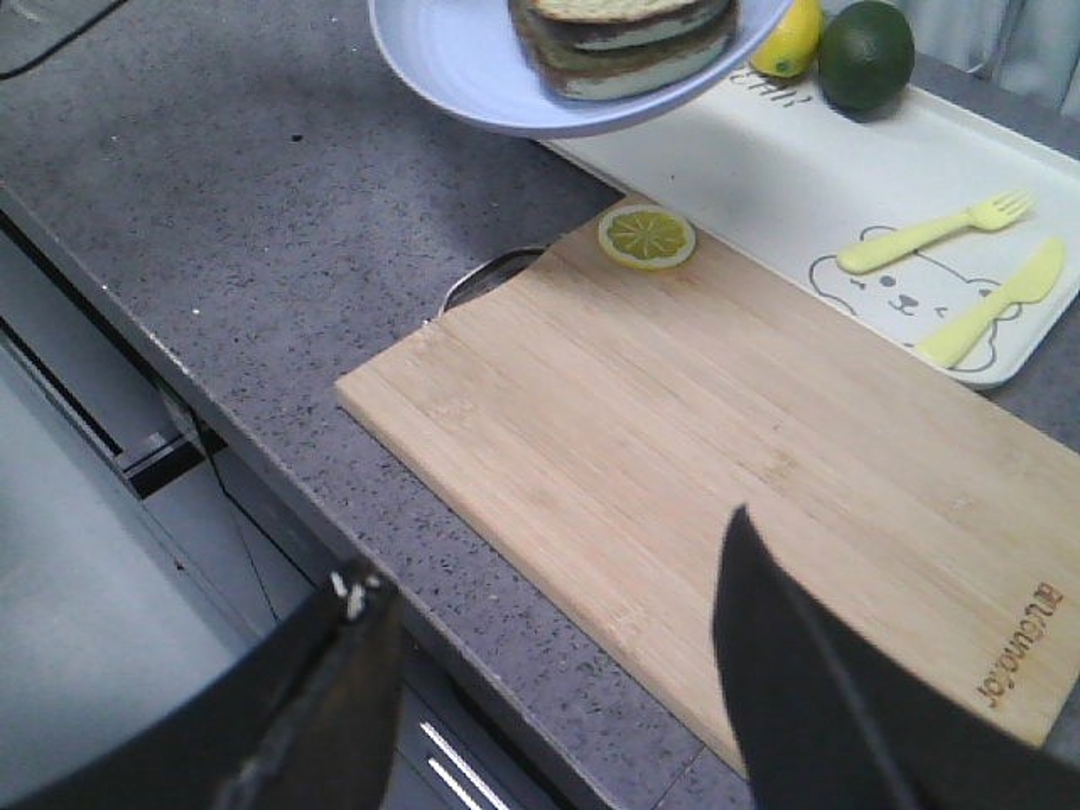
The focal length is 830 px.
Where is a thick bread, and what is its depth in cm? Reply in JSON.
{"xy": [583, 32], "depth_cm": 40.2}
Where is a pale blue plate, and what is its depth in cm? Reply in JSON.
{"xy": [456, 51], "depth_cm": 46.1}
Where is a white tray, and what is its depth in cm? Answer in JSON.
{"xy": [785, 178], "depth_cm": 57.3}
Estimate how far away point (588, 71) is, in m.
0.415
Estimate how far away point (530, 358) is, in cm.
43.1
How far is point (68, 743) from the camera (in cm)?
109.9
